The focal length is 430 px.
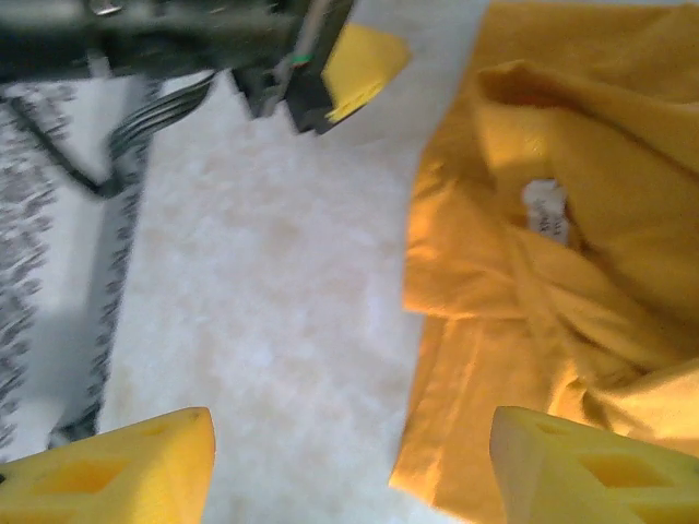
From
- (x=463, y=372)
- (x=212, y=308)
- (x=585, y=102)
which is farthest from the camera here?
(x=212, y=308)

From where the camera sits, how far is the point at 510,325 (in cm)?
22.0

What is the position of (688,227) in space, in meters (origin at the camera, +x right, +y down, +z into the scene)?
(0.142, -0.016, 0.178)

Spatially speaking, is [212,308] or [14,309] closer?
[212,308]

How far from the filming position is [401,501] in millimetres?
252

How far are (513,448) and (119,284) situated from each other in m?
0.411

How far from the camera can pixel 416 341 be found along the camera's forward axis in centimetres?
25.2

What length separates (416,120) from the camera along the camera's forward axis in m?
0.257

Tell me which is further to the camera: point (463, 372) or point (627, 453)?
point (463, 372)

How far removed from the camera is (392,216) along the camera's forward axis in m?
0.263

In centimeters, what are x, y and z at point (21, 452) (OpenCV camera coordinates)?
(-32.7, 18.5, 42.3)

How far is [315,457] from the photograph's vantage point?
283 millimetres

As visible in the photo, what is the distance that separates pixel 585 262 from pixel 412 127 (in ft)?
0.418

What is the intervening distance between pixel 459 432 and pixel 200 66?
212 millimetres

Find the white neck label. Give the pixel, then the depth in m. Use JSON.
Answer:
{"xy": [547, 211], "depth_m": 0.200}

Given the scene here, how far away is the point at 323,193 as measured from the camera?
28.8 centimetres

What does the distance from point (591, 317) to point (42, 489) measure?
0.184 metres

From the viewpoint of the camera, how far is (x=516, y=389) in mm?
218
